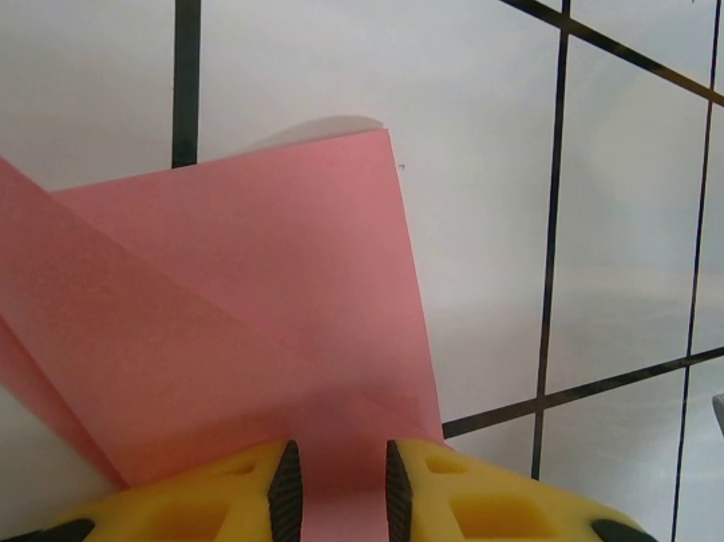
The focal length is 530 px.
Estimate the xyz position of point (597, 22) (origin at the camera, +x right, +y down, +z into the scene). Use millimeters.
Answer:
(65, -69, 148)

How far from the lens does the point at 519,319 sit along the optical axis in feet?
0.45

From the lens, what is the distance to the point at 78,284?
0.07 metres

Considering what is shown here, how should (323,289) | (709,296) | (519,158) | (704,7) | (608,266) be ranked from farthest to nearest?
1. (709,296)
2. (704,7)
3. (608,266)
4. (519,158)
5. (323,289)

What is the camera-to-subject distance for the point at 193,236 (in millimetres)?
80

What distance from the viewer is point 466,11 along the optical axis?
11.4 cm

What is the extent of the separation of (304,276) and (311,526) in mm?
46

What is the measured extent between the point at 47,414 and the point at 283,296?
0.04 m

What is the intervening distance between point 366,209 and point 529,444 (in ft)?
0.28

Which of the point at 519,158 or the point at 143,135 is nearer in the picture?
the point at 143,135

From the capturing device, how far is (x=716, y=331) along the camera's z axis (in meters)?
0.23

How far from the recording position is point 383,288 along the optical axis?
4.17 inches

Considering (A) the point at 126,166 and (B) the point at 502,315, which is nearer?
(A) the point at 126,166

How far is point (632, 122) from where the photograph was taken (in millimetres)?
165

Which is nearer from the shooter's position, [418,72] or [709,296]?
[418,72]

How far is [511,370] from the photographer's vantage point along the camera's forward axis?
0.14 metres

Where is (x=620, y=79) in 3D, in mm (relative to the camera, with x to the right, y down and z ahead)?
(76, -56, 158)

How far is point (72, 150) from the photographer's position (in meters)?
0.07

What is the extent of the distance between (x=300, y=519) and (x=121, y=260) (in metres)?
0.06

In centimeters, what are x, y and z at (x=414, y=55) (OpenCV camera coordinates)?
(1.0, -4.3, 10.6)

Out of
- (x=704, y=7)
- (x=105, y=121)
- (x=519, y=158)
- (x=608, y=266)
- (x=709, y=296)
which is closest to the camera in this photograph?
(x=105, y=121)

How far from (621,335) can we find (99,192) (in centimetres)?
15.9

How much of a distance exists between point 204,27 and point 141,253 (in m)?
0.04
